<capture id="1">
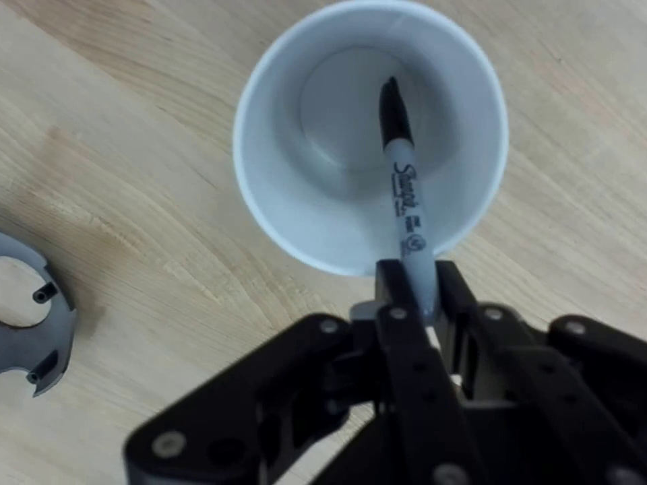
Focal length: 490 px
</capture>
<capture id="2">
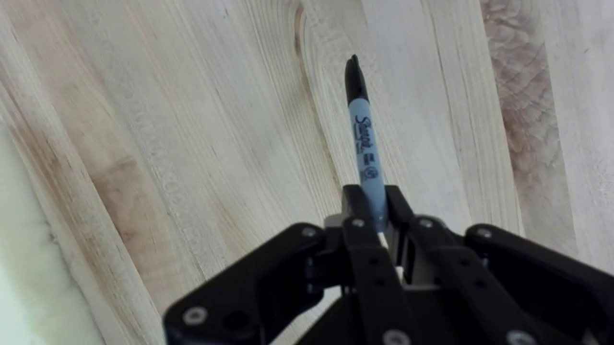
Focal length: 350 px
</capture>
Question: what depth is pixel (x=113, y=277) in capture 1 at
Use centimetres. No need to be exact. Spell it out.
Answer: thirty-one centimetres

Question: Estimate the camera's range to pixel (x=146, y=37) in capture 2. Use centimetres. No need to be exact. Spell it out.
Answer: twenty-seven centimetres

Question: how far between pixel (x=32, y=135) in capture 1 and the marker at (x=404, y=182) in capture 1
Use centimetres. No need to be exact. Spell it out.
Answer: twenty-two centimetres

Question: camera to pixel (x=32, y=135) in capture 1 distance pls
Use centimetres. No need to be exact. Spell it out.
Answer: twenty-eight centimetres

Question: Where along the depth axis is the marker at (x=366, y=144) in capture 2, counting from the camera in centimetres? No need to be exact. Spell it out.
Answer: eighteen centimetres

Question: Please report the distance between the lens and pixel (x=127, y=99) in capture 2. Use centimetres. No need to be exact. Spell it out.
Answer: twenty-eight centimetres

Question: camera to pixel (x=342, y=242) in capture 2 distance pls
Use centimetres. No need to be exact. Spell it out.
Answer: twelve centimetres

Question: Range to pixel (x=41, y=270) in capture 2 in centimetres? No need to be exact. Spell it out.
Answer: thirty-one centimetres

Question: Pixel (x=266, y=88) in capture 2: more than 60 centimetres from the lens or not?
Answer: no

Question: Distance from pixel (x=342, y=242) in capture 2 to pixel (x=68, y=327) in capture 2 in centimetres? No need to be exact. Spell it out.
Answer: thirty-two centimetres

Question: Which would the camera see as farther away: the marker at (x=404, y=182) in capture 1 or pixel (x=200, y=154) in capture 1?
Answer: pixel (x=200, y=154) in capture 1

